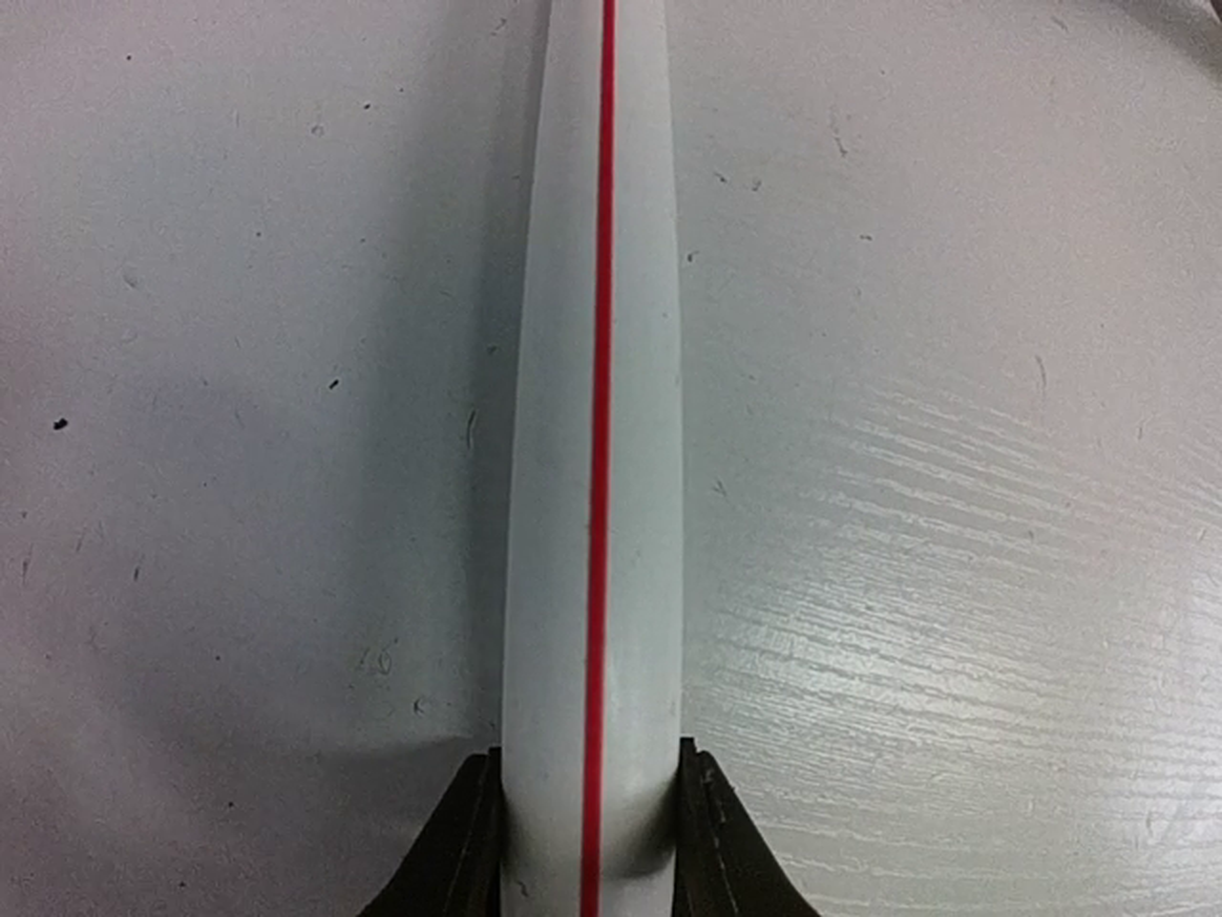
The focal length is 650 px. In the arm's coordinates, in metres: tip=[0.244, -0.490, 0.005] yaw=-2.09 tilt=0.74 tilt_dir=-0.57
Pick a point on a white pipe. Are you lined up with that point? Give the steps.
White pipe: at (554, 526)
Where the gripper would land if lowered straight down: (595, 771)
Offset right in the image: about -0.007 m
Offset up in the image: about 0.040 m
Image right, in the arm's axes = (cos(yaw), sin(yaw)) = (cos(-2.09), sin(-2.09)) = (-0.496, -0.868)
Image up, in the arm's axes = (-sin(yaw), cos(yaw)) = (0.868, -0.496)
Move = offset right * image right + offset up * image up = -0.007 * (-0.496, -0.868) + 0.040 * (0.868, -0.496) = (0.038, -0.014) m
Target = tip + move = (0.244, -0.490) + (0.038, -0.014) = (0.282, -0.504) m
Length of the move = sqrt(0.038^2 + (-0.014)^2) = 0.040 m
Lined up (within 0.02 m)? 0.040 >= 0.02, so no
